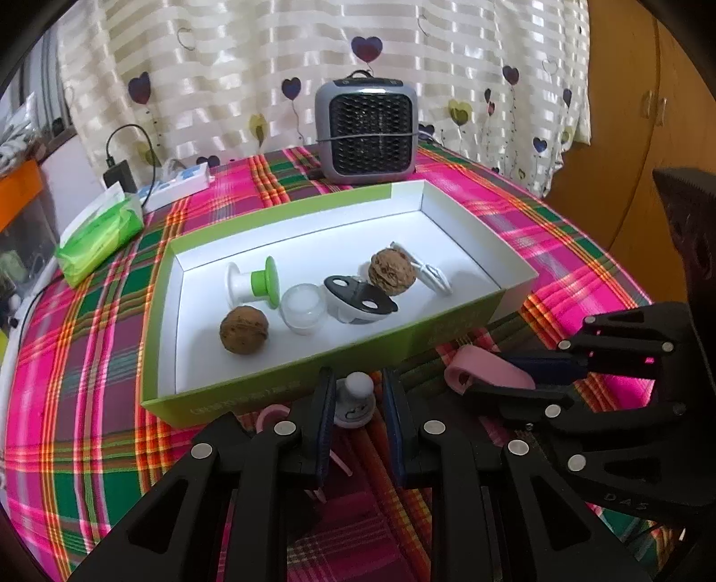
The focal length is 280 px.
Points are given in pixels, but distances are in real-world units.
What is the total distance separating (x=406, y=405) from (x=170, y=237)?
0.303m

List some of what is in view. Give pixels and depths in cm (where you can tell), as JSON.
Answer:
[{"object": "flat green box", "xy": [394, 348], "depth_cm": 13.7}, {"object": "small clear jar", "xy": [304, 310]}, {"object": "table", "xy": [559, 251], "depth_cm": 23.3}, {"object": "little white cable", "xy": [429, 272]}, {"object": "grey fan heater", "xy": [367, 130], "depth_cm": 26.3}]

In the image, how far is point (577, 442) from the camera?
70 mm

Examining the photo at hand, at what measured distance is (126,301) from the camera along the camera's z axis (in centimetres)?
18.8

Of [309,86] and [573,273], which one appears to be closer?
[573,273]

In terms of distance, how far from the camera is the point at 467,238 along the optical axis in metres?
0.213

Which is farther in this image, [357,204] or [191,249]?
[357,204]

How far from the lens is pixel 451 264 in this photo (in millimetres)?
209

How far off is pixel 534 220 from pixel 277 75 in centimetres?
46.3

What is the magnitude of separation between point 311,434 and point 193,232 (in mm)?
193

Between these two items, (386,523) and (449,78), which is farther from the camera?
(449,78)

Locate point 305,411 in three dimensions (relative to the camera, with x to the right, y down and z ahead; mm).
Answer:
(-18, 37, 88)

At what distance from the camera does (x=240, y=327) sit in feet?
0.465

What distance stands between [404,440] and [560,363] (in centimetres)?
9.3

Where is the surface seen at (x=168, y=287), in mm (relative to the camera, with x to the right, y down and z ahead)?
(-141, -12, 170)

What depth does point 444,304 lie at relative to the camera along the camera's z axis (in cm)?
18.2

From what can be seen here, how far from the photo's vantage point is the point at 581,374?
100mm

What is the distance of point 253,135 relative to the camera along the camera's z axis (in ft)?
1.378
